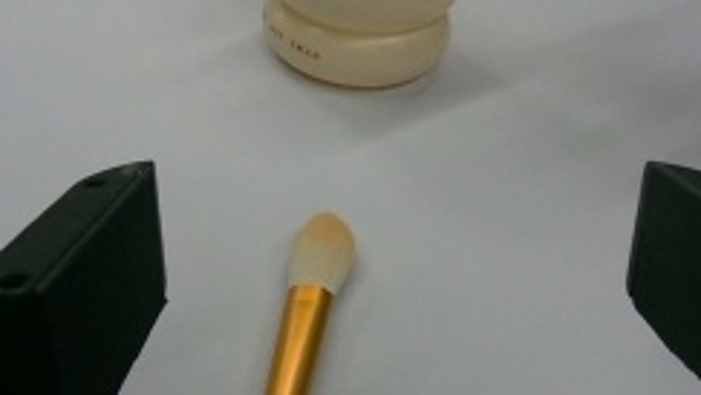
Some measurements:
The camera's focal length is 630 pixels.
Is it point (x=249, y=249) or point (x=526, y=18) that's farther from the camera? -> Point (x=526, y=18) is further.
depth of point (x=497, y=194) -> That's 0.283m.
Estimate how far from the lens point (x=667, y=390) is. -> 0.220m.
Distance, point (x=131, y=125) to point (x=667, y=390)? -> That's roughly 0.242m.
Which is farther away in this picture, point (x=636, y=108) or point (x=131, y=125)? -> Point (x=636, y=108) sits farther back.
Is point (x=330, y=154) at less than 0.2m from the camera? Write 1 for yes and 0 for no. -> 0
